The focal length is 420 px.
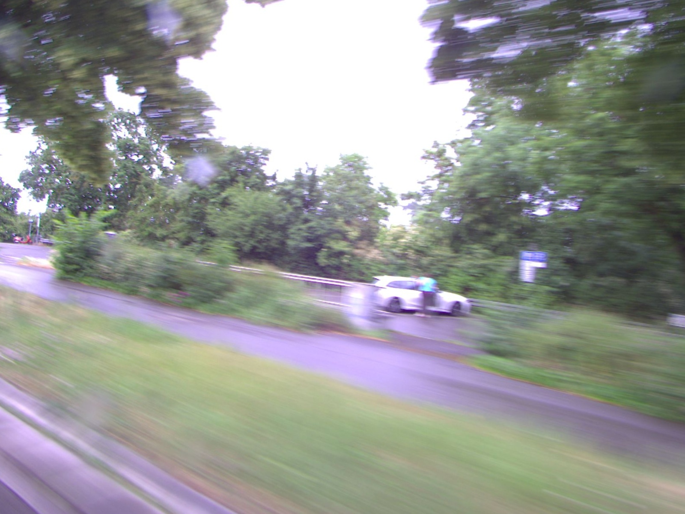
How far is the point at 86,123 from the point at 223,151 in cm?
458

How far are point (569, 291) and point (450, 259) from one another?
569cm

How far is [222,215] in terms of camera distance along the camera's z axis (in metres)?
29.0

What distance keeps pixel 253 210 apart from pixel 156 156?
71.8 feet

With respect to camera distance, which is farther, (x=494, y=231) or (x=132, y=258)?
(x=494, y=231)

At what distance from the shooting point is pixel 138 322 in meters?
6.58

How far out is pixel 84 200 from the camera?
137 feet

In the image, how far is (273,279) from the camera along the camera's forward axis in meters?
10.4

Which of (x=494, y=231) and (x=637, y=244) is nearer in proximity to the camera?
(x=637, y=244)

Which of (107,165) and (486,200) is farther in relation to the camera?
(486,200)

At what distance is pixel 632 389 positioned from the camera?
5860 mm

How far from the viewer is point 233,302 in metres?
9.69

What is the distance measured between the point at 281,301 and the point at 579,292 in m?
15.2

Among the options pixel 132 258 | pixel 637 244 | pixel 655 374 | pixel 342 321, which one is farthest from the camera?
pixel 637 244

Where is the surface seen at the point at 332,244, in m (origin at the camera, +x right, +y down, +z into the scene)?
(-0.64, -0.71, 24.69)

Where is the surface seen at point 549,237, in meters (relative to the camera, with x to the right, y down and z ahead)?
(10.74, -0.95, 22.21)

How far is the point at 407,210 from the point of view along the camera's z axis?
44205 millimetres

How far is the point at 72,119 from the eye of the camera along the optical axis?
33.8ft

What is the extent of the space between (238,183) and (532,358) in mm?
25146

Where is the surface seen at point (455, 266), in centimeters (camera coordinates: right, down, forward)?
(579, 49, 2187)

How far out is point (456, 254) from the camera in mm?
22307

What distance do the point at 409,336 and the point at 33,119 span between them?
10959 millimetres

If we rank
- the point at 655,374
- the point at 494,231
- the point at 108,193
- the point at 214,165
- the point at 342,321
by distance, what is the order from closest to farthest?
the point at 655,374
the point at 342,321
the point at 494,231
the point at 214,165
the point at 108,193
